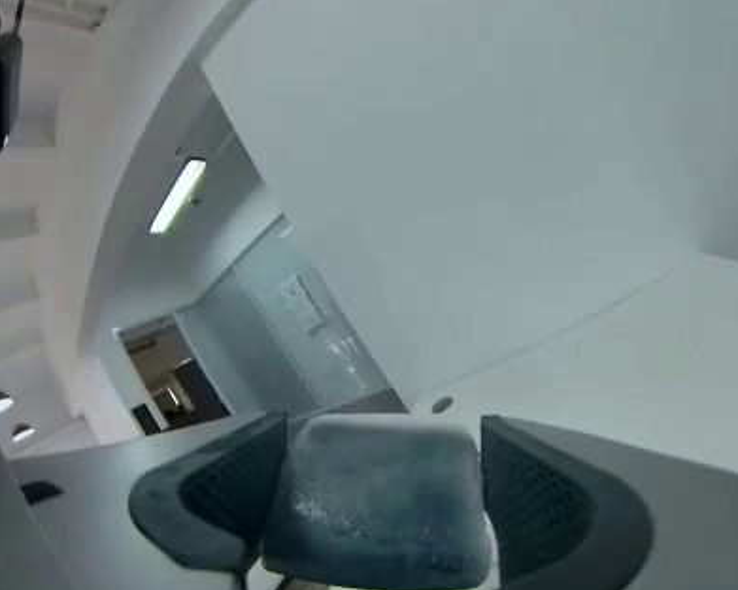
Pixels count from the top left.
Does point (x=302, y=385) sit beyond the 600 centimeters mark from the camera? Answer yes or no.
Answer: No.
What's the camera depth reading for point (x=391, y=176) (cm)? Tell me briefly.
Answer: The estimated depth of point (x=391, y=176) from the camera is 68.0 centimeters.
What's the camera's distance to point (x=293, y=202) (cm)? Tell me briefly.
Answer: Measured from the camera, point (x=293, y=202) is 81.6 centimeters away.
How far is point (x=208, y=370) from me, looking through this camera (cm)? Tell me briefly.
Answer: The camera is separated from point (x=208, y=370) by 440.7 centimeters.
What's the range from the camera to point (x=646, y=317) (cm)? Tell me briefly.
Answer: The estimated depth of point (x=646, y=317) from the camera is 43.9 centimeters.
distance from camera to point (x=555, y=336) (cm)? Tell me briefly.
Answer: Measured from the camera, point (x=555, y=336) is 62.9 centimeters away.
